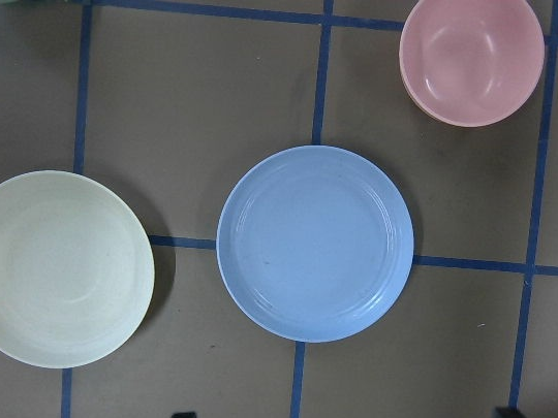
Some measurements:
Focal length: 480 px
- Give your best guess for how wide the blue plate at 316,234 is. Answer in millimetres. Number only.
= 202
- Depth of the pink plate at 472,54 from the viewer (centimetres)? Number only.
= 49.0
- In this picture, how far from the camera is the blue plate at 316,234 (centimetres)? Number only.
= 50.8
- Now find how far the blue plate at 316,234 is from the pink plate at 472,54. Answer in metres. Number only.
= 0.244
